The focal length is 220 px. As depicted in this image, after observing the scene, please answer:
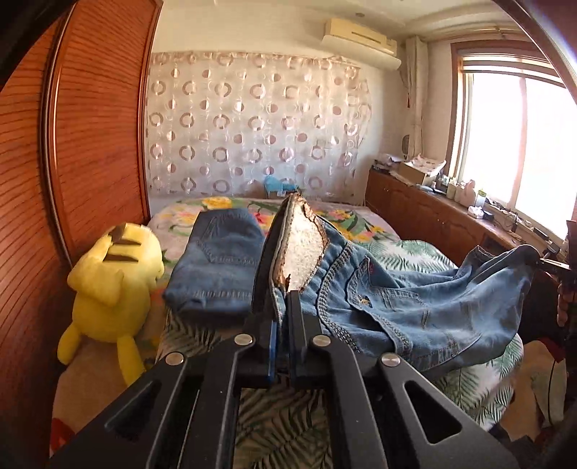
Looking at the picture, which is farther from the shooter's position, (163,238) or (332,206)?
(332,206)

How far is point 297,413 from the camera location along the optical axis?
0.578 feet

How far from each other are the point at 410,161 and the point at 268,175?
137.9cm

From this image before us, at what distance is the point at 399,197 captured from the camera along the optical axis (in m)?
1.79

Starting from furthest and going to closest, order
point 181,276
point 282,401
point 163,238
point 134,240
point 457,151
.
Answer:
point 457,151
point 163,238
point 134,240
point 181,276
point 282,401

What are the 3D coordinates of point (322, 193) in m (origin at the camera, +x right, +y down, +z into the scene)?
(0.403, -0.490, 2.207)

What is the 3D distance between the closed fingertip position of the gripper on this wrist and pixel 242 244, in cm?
26.1

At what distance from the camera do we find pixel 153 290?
1.824 feet

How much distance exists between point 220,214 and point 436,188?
6.294ft

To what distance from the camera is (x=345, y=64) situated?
160.7 centimetres

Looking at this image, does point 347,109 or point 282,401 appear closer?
point 282,401

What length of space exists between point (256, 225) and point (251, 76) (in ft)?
6.06

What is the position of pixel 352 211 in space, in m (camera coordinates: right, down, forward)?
(0.487, -0.209, 1.501)

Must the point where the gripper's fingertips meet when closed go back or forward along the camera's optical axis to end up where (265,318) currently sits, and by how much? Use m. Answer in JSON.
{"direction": "back", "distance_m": 0.039}

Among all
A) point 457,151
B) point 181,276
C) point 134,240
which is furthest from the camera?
point 457,151

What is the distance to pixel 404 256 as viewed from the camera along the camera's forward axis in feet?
1.61

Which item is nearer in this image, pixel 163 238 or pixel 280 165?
pixel 163 238

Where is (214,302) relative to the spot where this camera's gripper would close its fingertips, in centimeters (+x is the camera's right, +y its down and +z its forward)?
(-8.5, 4.1, 13.3)

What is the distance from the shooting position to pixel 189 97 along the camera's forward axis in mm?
1552

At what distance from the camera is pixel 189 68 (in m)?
1.41

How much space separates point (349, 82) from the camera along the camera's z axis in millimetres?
1706

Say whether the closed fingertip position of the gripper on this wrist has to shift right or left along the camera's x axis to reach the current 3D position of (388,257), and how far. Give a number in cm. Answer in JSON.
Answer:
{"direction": "right", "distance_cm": 24.9}

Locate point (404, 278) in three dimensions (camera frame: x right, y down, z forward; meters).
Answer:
(0.215, 0.065, 0.352)

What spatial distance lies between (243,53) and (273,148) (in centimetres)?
99.2

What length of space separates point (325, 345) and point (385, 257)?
0.46 metres

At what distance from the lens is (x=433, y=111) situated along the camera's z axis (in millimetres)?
1526

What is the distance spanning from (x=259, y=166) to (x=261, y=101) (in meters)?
0.62
